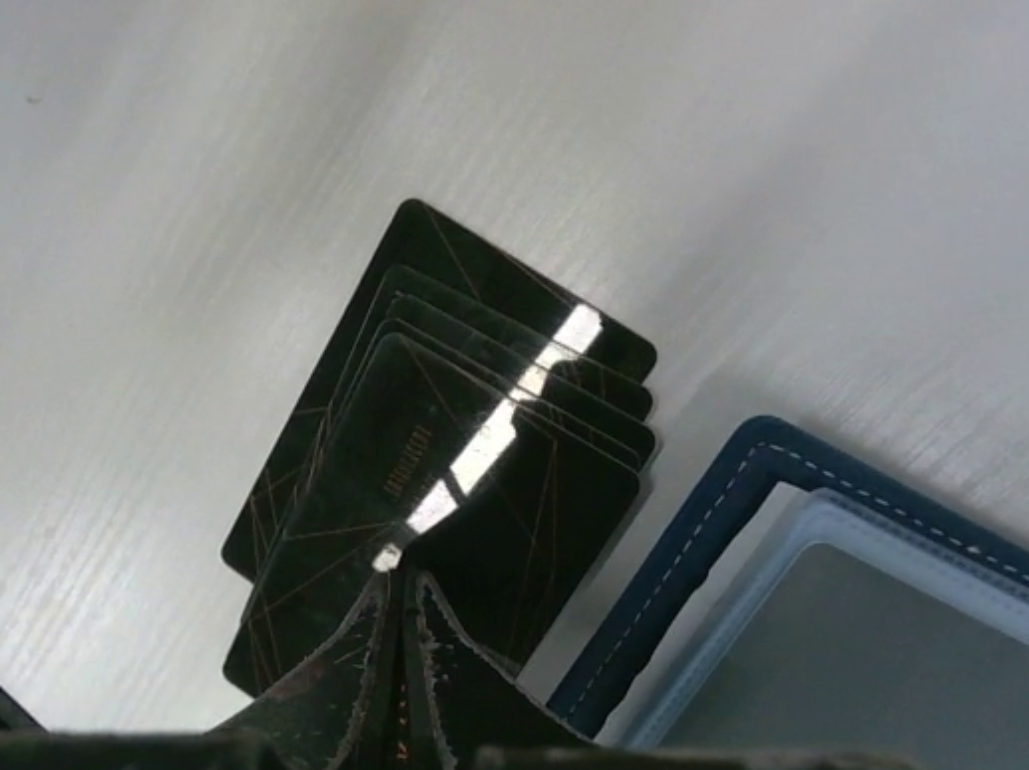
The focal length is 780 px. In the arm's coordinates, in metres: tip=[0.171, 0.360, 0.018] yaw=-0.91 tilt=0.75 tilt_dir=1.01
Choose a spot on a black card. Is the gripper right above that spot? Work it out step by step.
Black card: pixel (434, 452)
Where the gripper would land: (416, 578)
Offset right in the image ≈ 0.005 m
Offset up in the image ≈ 0.026 m
Image right, in the arm's axes = (cos(yaw), sin(yaw)) = (cos(-0.91), sin(-0.91)) = (0.614, -0.790)
Image up, in the arm's axes = (-sin(yaw), cos(yaw)) = (0.790, 0.614)
Move = offset right · image right + offset up · image up = 0.005 · (0.614, -0.790) + 0.026 · (0.790, 0.614) = (0.024, 0.012) m
New position = tip + move = (0.171, 0.360) + (0.024, 0.012) = (0.195, 0.372) m
Length of the move = √(0.024² + 0.012²) = 0.027 m
Lined up (within 0.02 m)? 0.027 ≥ 0.02, so no
